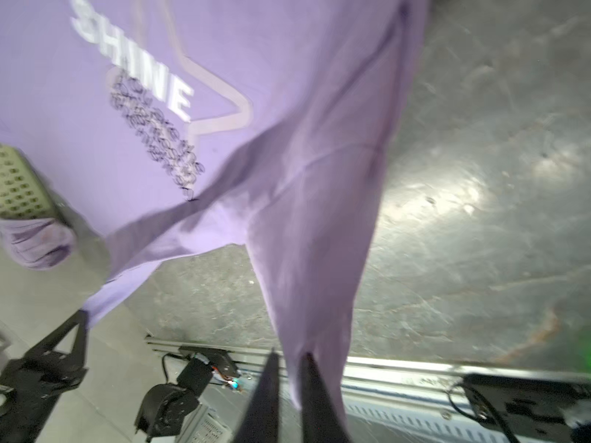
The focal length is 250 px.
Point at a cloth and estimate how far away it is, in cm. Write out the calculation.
Location: (37, 242)
Endpoints: (34, 220), (35, 269)
Span in pixels = √((35 − 34)² + (269 − 220)²) = 49 px
Actual span ≈ 10.5 cm
Distance = focal length × actual span ÷ span in pixels = 250 × 10.5 ÷ 49 = 53.6 cm
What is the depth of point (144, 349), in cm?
75.0
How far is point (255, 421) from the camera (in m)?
0.062
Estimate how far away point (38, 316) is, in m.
0.608
